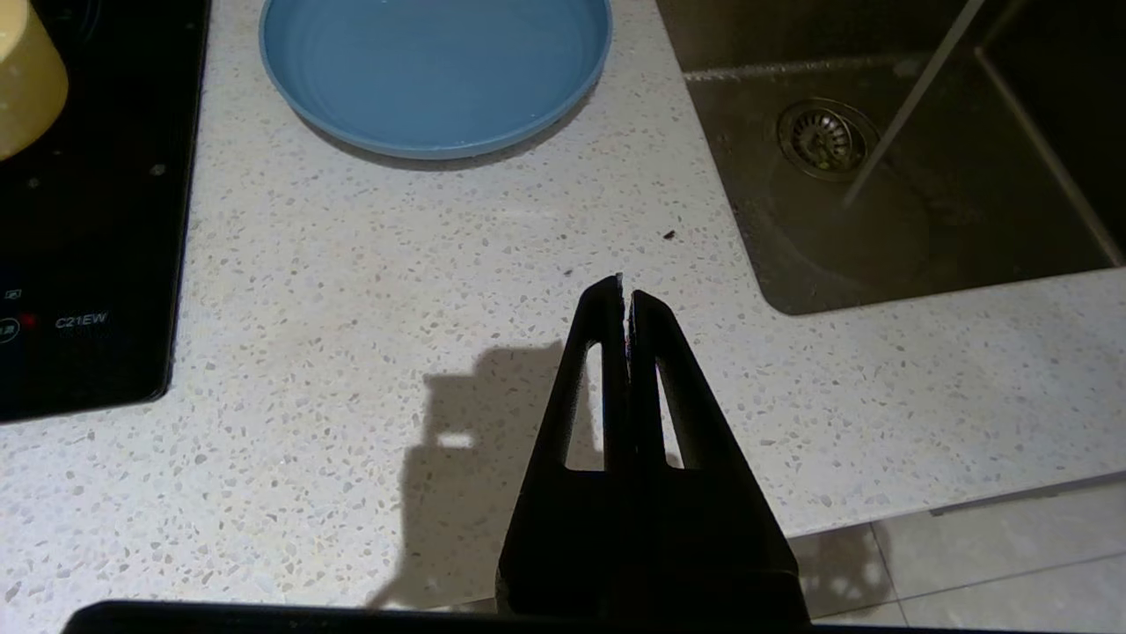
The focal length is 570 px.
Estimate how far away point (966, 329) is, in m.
0.294
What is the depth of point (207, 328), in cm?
27.5
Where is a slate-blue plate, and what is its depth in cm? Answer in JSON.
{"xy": [436, 71], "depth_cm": 34.1}
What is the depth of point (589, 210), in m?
0.311
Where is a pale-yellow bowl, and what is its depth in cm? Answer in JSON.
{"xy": [27, 80], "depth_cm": 29.0}
